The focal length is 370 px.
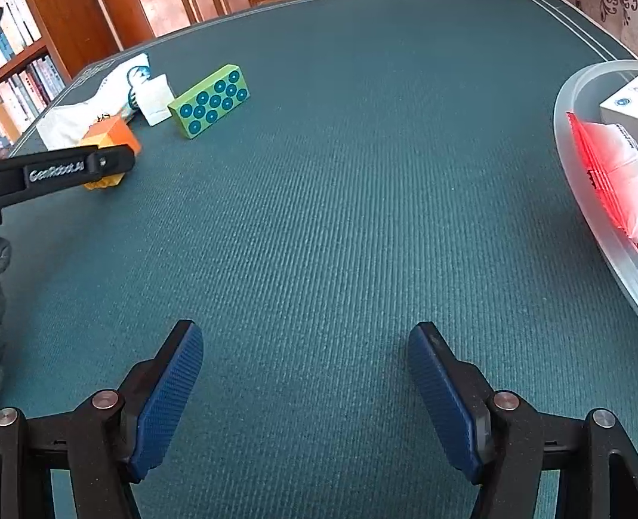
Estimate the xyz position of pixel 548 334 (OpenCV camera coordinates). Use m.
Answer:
(0.085, 0.029, 0.115)

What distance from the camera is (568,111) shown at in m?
0.129

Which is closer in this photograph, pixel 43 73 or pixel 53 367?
pixel 53 367

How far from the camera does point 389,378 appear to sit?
0.123 metres

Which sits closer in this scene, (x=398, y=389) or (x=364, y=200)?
(x=398, y=389)

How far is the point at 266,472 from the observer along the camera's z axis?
0.365ft

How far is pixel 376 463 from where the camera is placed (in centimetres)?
10.6

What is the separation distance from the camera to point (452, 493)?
0.094m

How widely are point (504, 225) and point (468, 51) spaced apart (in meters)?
0.182

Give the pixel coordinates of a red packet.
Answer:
[619, 177]

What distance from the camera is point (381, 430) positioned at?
0.113m

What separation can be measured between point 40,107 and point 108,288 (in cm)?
105.8

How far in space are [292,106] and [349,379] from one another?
19.2 centimetres

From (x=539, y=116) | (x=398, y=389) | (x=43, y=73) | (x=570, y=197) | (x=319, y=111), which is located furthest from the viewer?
(x=43, y=73)

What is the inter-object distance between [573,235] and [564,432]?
0.100m

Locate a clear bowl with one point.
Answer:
(619, 254)

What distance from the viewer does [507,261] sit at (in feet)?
0.450

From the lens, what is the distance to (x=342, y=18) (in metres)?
0.334

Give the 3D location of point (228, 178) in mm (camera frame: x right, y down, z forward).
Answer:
(-53, -47, 208)
